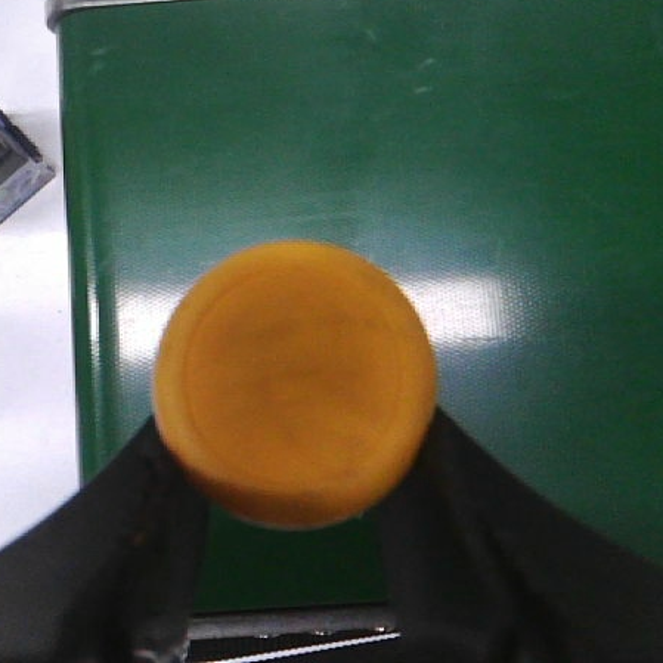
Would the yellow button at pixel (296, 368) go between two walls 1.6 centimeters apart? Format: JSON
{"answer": false}

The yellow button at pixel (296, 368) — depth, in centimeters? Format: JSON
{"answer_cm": 9.7}

